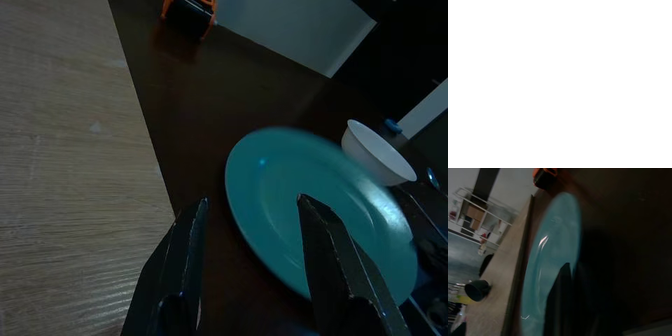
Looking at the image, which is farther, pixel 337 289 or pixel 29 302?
pixel 29 302

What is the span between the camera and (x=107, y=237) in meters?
0.15

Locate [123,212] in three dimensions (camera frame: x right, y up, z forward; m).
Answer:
(-0.063, -0.027, 0.168)

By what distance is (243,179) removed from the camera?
0.856 ft

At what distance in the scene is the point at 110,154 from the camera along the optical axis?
19.5cm

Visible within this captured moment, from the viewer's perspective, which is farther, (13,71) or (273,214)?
(273,214)

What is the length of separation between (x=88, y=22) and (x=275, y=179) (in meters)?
0.27

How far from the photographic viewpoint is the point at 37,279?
4.74 inches

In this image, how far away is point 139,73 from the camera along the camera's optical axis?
323 millimetres

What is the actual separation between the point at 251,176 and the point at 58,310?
188 mm

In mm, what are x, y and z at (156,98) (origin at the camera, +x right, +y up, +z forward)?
(-78, 75, 301)

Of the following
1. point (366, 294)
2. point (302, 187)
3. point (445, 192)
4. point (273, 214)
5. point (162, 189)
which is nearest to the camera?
point (366, 294)

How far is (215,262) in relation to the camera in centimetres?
19.6

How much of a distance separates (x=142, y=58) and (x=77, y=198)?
0.25 m

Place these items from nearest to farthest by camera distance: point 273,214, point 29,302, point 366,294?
point 366,294 < point 29,302 < point 273,214

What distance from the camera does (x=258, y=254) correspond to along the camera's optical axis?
210 mm

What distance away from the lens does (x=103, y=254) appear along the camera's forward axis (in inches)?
5.64

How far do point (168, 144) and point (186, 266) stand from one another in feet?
0.65

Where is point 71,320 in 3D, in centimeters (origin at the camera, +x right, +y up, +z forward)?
(-6.6, -6.5, 11.6)

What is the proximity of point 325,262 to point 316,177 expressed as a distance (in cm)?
27.2

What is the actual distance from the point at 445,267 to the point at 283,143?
0.779 ft

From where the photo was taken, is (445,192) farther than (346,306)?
Yes

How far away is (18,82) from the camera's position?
0.637 feet
